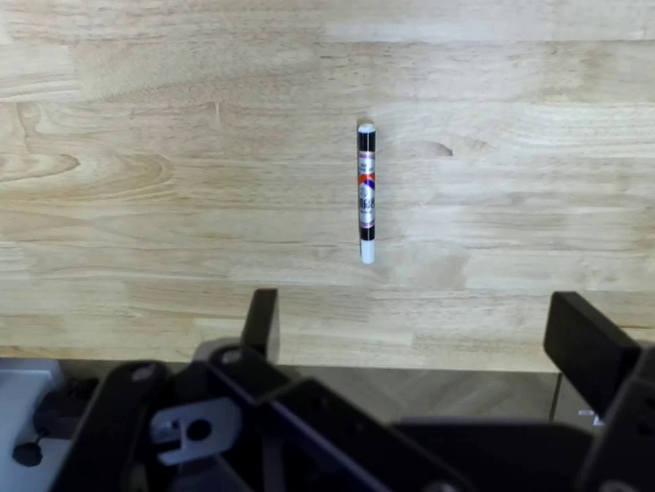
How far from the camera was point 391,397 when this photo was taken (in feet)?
5.66

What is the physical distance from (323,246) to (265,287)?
8.6 centimetres

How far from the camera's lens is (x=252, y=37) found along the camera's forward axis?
1.443 ft

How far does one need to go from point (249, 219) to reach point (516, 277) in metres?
0.30

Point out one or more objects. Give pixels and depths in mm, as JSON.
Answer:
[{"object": "marker", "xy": [366, 184], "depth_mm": 486}]

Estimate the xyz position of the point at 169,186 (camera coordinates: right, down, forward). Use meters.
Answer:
(-0.163, -0.062, 0.514)

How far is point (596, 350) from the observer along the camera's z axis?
0.434 ft

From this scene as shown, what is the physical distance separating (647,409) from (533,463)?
25mm

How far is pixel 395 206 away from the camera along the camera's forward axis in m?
0.51

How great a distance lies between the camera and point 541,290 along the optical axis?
557 mm

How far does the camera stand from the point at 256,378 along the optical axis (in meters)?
0.11

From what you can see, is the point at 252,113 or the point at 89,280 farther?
the point at 89,280

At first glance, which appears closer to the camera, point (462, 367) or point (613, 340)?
point (613, 340)

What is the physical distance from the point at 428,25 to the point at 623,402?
1.316 ft

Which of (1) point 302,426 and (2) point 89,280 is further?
(2) point 89,280

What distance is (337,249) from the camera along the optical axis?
1.779 feet

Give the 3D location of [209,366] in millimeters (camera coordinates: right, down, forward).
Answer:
(-26, 27, 111)

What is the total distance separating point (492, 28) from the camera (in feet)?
1.40
